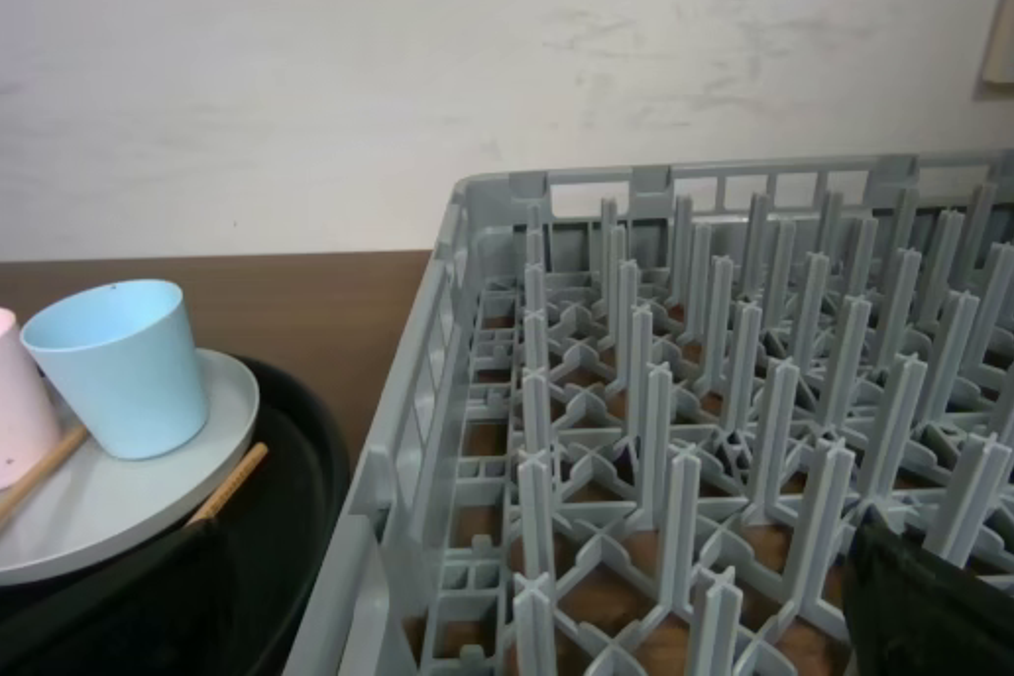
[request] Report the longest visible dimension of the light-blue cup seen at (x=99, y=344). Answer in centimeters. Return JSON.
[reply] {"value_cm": 10.0}
